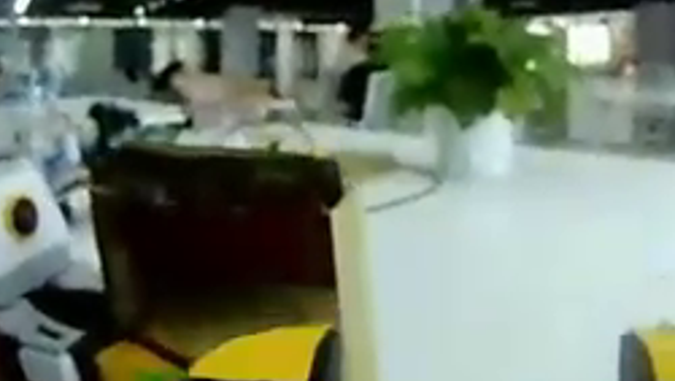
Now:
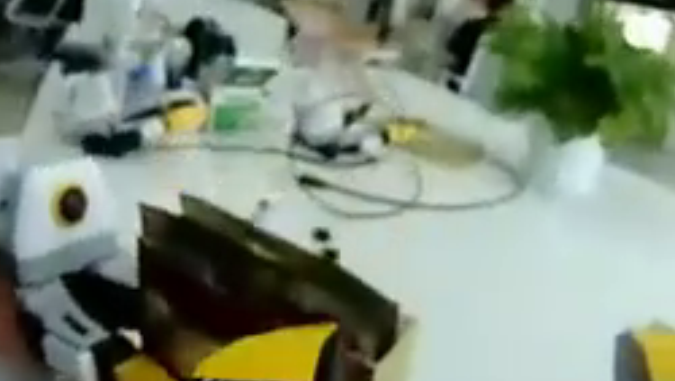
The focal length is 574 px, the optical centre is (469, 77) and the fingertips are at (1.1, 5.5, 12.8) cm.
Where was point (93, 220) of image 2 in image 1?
[45, 232]
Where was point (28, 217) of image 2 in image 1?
out of view
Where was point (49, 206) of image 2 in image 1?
[3, 221]
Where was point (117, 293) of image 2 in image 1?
[82, 298]
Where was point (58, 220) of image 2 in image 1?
[12, 234]
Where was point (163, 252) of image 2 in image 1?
[116, 194]
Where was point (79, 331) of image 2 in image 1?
[53, 337]
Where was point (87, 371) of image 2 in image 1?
[68, 375]
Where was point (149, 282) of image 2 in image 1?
[111, 243]
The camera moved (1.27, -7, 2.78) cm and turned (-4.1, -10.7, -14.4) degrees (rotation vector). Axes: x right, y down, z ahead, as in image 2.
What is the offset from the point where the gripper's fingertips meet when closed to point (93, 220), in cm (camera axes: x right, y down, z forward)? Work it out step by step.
Same point in image 1: (45, 232)
Lens distortion: too large to triangulate
Depth ≈ 26.8 cm
Right of the camera ≈ -21.5 cm
Down from the camera ≈ 8.2 cm
From the fingertips = (right, down, depth) - fingertips = (-21.5, 8.2, 26.8) - (1.1, 5.5, 12.8) = (-22.6, 2.7, 14.0) cm
Would closing now pinch that exact spot? no
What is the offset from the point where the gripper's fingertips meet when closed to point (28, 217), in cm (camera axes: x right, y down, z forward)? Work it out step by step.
Same point in image 1: out of view, so can't triangulate
Depth ≈ 23.0 cm
Right of the camera ≈ -23.4 cm
Down from the camera ≈ 7.4 cm
From the fingertips = (right, down, depth) - fingertips = (-23.4, 7.4, 23.0) - (1.1, 5.5, 12.8) = (-24.5, 1.9, 10.2) cm
Would closing now pinch that exact spot? no
